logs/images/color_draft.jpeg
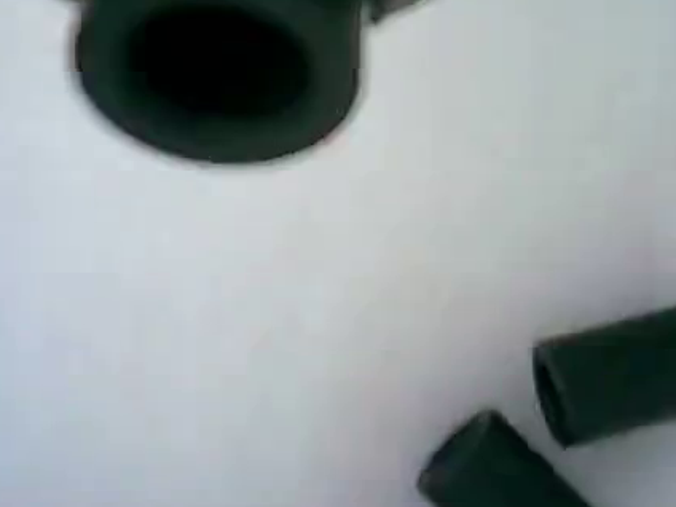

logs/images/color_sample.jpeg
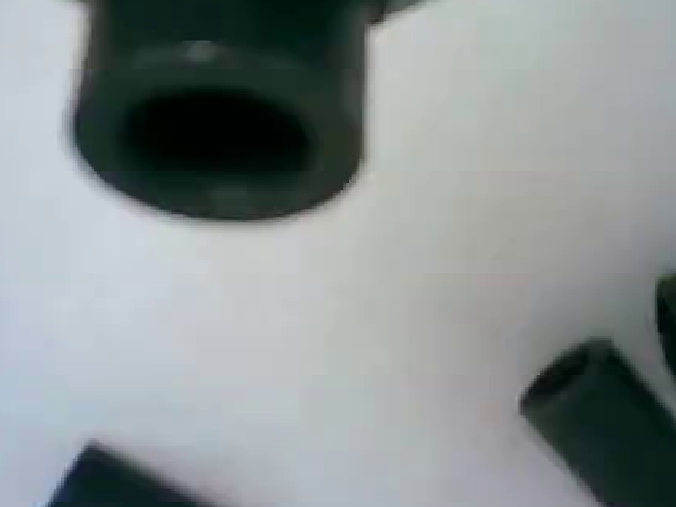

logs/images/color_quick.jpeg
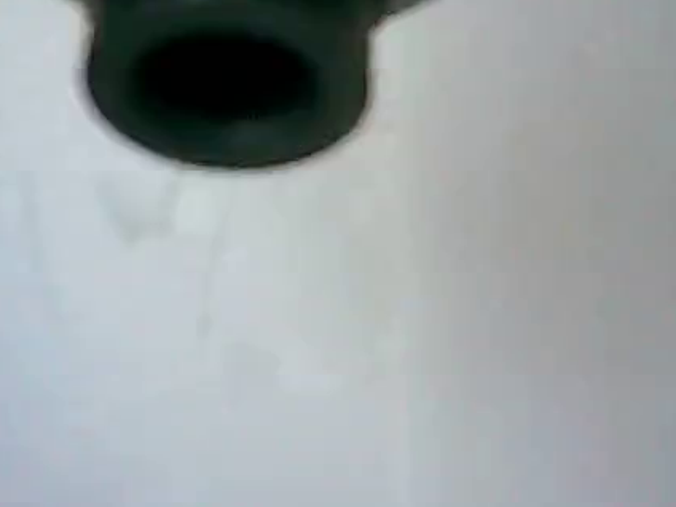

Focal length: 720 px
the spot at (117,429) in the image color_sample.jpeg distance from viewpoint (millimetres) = 259
